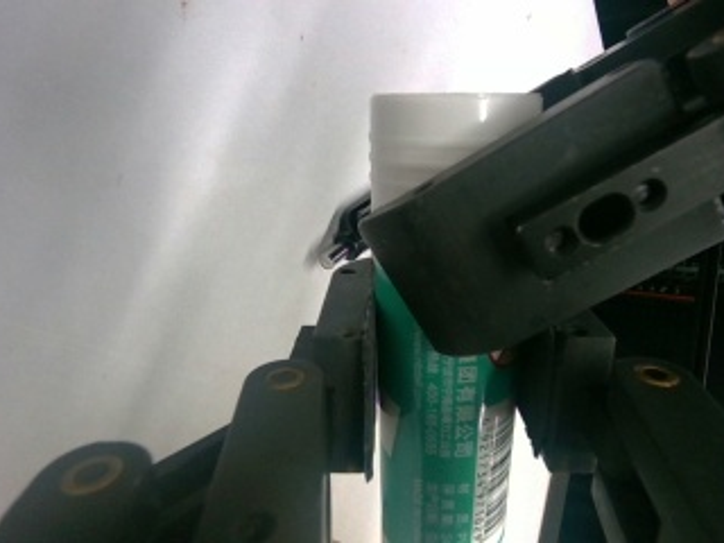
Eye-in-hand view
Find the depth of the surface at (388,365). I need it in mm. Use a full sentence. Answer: The camera sees the surface at (388,365) at a depth of 85 mm.
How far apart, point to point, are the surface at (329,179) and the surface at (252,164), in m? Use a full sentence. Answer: distance from the surface at (329,179) to the surface at (252,164) is roughly 0.034 m
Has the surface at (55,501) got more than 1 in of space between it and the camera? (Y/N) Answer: Y.
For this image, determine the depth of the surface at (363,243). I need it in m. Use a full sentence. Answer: The surface at (363,243) lies at roughly 0.182 m from the camera.
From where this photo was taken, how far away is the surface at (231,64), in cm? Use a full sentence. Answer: The surface at (231,64) sits 14.2 cm from the camera.
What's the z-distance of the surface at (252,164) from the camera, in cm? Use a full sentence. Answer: In camera coordinates, the surface at (252,164) has a depth of 15.2 cm.
